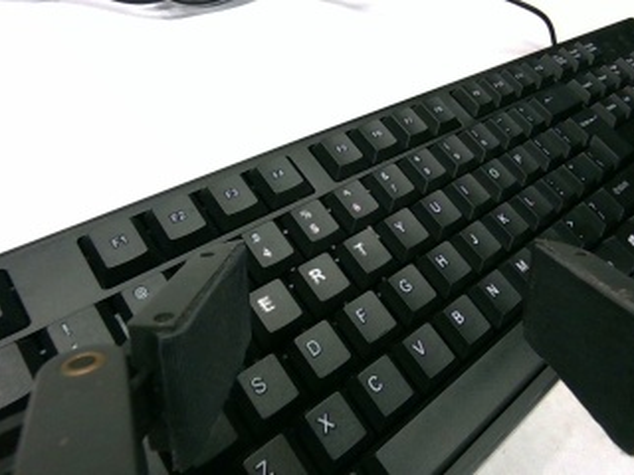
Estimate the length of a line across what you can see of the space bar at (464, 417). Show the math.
Physical span: about 1.6 cm
Endpoints: (442, 392), (477, 432)
Span in pixels = sqrt((477 - 442)^2 + (432 - 392)^2) = 53 px
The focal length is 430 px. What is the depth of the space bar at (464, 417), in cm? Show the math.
Depth = focal length * physical span / span in pixels = 430 * 1.6 / 53 = 13.0 cm
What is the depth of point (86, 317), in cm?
11.5
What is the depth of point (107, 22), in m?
0.207
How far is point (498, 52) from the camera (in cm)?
27.9
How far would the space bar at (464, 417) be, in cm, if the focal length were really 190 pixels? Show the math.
Depth = focal length * physical span / span in pixels = 190 * 1.6 / 53 = 5.7 cm
